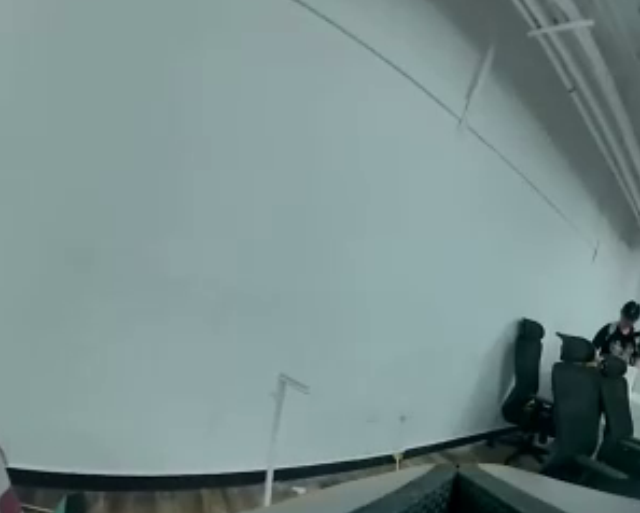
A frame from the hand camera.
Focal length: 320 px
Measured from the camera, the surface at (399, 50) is 1.46 m away.
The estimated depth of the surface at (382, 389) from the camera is 1.67 m.
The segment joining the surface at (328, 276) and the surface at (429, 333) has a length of 0.73 m.
